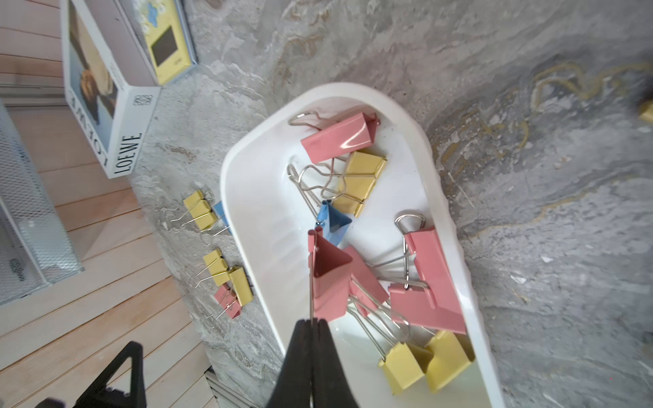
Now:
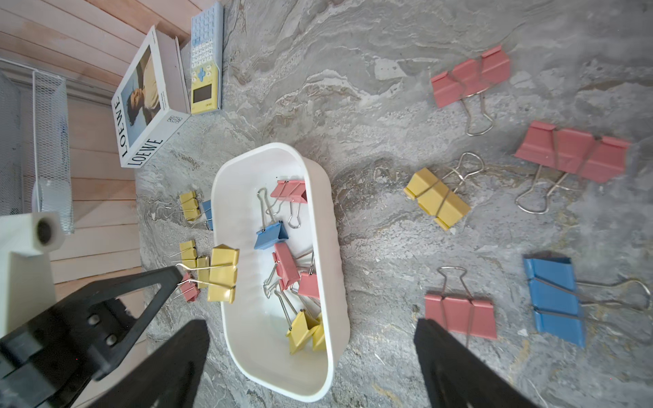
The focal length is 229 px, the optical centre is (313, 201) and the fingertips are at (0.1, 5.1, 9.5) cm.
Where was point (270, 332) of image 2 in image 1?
[350, 354]
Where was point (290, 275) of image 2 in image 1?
[372, 293]
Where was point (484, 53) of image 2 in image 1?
out of view
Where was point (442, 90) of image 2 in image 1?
out of view
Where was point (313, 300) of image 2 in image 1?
[420, 325]
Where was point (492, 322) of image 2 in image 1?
out of view
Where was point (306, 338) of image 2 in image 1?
[419, 381]
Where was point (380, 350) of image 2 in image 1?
[556, 391]
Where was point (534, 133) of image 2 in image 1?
out of view
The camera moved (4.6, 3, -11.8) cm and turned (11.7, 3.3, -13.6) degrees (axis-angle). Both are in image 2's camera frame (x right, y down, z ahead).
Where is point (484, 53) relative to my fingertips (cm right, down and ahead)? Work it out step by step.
Same point in image 1: out of view, so can't triangulate
Depth ~ 18.3 cm
Right of the camera ~ 13.8 cm
Down from the camera ~ -11.1 cm
From the fingertips = (right, down, depth) - fingertips = (13.8, -11.1, 18.3) - (0.1, 5.1, 9.5) = (13.7, -16.2, 8.8) cm
Is that point where the fingertips would close? no
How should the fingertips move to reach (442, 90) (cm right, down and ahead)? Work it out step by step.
Same point in image 1: out of view, so can't triangulate
Depth ~ 19.2 cm
Right of the camera ~ 11.0 cm
Down from the camera ~ -8.7 cm
From the fingertips = (right, down, depth) - fingertips = (11.0, -8.7, 19.2) - (0.1, 5.1, 9.5) = (10.9, -13.8, 9.7) cm
Is that point where the fingertips would close? no
